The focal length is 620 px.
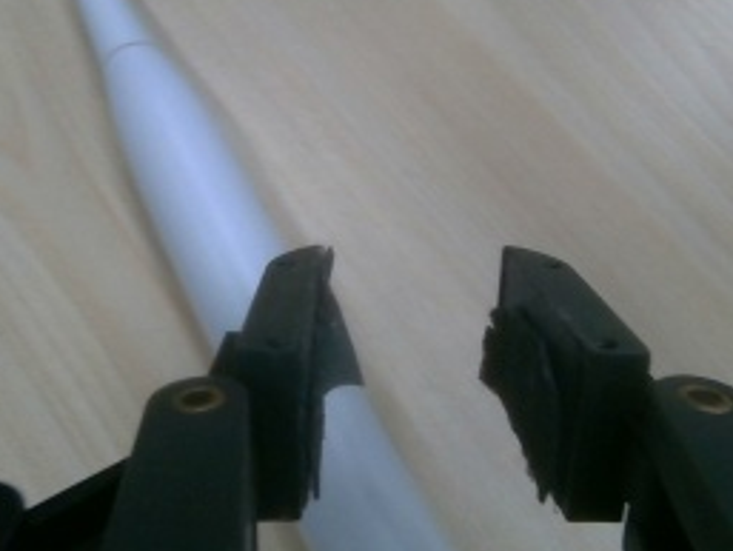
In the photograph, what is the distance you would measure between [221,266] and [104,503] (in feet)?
0.25

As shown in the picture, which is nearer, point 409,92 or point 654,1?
point 409,92

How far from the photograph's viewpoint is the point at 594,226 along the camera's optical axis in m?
0.18

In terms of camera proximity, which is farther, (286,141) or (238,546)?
(286,141)

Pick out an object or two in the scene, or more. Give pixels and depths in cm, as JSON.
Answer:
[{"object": "toothbrush", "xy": [183, 169], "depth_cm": 15.1}]

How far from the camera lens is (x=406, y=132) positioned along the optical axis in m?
0.18

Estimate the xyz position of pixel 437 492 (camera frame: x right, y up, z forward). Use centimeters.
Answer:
(1.7, -5.2, 15.0)

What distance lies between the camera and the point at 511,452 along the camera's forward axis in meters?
0.15

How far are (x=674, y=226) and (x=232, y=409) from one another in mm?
157

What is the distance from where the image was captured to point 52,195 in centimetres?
16.0

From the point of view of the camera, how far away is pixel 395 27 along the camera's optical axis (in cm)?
19.0

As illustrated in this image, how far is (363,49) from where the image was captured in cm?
18.6

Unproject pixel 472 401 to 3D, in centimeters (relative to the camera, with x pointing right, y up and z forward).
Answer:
(2.6, -3.1, 15.7)

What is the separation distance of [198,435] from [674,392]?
0.171 feet

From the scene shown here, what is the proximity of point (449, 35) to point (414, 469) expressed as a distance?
0.13 m

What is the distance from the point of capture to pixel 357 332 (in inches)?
6.25

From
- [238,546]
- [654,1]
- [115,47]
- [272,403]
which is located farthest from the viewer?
[654,1]

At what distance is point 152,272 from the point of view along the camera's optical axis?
15.7cm
